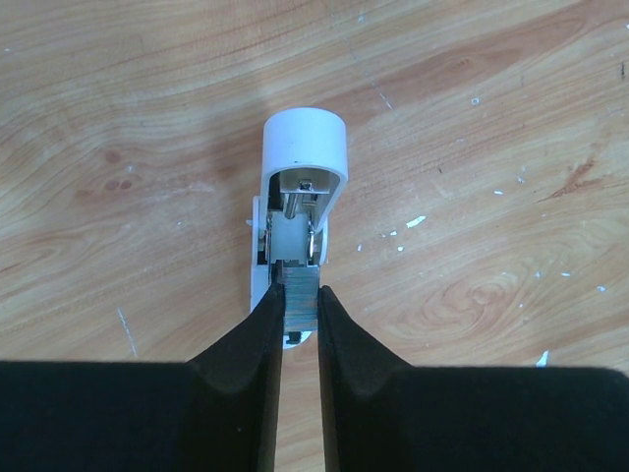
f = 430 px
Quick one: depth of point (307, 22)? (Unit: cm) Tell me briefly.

Somewhere near 15.9 centimetres.

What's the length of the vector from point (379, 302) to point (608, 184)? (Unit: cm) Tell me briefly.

11.5 centimetres

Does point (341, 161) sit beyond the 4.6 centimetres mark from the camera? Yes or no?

yes

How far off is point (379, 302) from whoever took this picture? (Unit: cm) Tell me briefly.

Looks like 19.1 centimetres.

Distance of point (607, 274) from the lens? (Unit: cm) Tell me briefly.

That's 20.3 centimetres.

